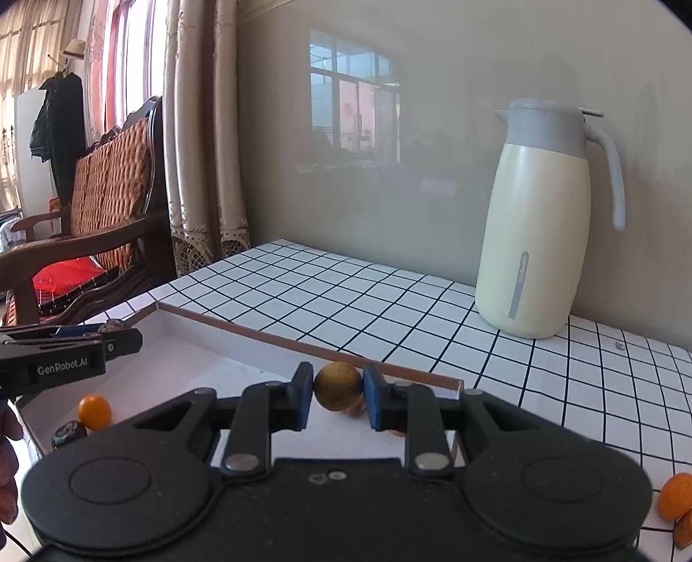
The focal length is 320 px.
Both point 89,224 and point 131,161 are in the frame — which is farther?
point 89,224

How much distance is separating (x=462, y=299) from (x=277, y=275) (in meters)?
0.29

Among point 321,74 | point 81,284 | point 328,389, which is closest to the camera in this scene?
point 328,389

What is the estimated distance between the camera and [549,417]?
0.757 feet

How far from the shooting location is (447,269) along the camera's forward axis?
50.1 centimetres

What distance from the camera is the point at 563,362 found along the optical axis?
0.965 feet

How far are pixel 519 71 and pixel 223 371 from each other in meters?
0.53

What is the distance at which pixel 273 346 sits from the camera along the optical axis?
282 mm

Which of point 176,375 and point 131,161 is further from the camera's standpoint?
point 131,161

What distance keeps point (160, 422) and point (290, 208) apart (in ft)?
2.04

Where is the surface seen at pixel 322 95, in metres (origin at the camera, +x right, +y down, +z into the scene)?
(-0.030, -0.368, 0.514)

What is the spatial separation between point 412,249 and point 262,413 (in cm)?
48.3

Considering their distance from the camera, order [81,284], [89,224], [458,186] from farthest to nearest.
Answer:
[89,224] → [81,284] → [458,186]

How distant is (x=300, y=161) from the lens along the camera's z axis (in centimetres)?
59.9

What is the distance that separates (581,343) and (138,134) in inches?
43.35

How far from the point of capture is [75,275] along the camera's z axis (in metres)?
0.76

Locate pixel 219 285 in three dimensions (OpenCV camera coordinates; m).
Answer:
(-0.187, -0.015, 0.483)

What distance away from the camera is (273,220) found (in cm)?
69.8

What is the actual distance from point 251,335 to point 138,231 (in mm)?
607

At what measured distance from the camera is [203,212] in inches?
25.70

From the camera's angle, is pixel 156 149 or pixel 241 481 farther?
pixel 156 149

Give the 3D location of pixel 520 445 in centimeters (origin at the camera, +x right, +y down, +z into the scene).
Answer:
(4.0, 3.3, 5.7)

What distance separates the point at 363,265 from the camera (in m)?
0.54
